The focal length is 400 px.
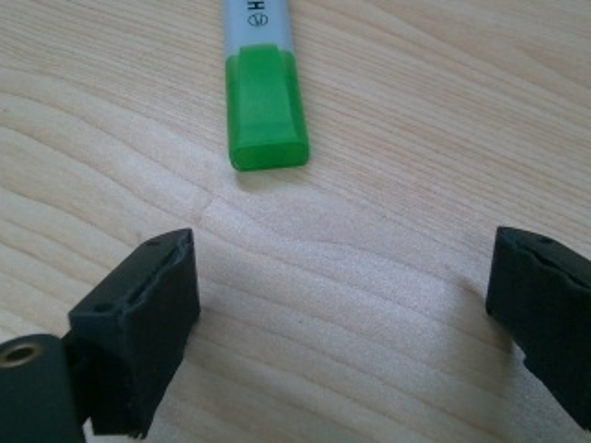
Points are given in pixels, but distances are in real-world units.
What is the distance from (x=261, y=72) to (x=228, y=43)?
0.021 m

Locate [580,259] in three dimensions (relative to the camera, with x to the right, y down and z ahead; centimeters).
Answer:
(5.2, 0.7, 7.1)

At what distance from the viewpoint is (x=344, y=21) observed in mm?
164

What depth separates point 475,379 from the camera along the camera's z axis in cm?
9.8

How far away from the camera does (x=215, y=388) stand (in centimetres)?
9.9

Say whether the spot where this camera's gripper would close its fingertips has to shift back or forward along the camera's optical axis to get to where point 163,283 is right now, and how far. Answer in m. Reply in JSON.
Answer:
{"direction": "back", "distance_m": 0.040}

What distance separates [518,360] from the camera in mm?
100

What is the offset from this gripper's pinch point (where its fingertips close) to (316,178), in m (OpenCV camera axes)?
(-0.006, -0.020, 0.015)

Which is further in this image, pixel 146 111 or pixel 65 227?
pixel 146 111

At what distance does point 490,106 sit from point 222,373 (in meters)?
0.125

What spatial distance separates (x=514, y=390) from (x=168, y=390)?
85 millimetres

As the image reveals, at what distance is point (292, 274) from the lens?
0.113 m

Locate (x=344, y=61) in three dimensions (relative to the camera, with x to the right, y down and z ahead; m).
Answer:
(0.019, -0.061, 0.153)

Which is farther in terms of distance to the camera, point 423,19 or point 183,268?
point 423,19

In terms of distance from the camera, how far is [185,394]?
9.9 centimetres

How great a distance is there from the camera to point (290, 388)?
0.098 m

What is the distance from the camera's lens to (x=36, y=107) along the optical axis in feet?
0.472

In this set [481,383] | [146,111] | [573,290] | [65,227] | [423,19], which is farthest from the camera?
[423,19]

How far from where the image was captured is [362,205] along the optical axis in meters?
0.122

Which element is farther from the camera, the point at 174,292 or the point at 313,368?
the point at 313,368

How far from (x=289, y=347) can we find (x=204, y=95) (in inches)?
3.70

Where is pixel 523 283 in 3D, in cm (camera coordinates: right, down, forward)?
(4.4, 1.2, 7.6)

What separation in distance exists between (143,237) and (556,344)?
0.105 metres

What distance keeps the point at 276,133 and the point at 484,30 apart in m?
0.106

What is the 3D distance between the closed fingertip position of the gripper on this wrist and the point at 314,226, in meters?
0.011

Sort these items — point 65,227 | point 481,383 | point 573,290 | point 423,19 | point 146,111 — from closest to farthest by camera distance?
point 573,290
point 481,383
point 65,227
point 146,111
point 423,19

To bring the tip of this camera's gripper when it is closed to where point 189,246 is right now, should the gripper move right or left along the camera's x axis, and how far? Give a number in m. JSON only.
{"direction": "left", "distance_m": 0.034}
